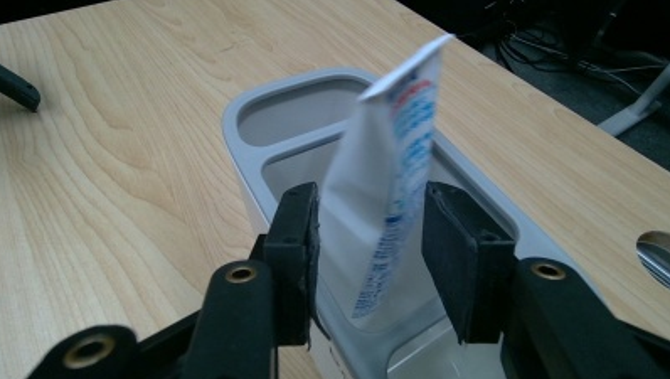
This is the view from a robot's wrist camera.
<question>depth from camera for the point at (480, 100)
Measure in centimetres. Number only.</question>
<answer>34.6</answer>
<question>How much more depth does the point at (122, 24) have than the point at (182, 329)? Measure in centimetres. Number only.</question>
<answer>32.7</answer>
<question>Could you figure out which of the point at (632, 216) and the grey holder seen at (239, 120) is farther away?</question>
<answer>point at (632, 216)</answer>
